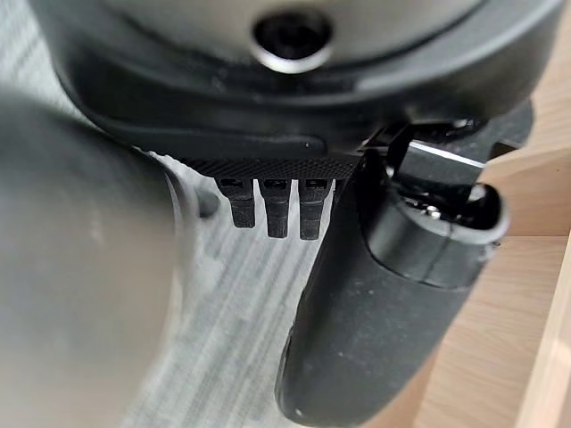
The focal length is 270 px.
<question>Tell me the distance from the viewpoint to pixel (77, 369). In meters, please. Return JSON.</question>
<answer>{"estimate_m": 0.111}</answer>
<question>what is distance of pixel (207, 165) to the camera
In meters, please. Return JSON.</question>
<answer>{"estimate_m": 0.092}</answer>
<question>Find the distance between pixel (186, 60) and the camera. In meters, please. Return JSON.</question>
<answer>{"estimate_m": 0.043}</answer>
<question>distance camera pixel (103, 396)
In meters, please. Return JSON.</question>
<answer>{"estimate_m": 0.120}</answer>
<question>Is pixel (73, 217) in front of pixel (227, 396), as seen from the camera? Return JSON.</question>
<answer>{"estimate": true}</answer>
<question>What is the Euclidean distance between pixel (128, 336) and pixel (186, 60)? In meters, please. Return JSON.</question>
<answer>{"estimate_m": 0.128}</answer>
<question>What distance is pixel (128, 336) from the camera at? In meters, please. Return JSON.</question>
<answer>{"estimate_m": 0.125}</answer>
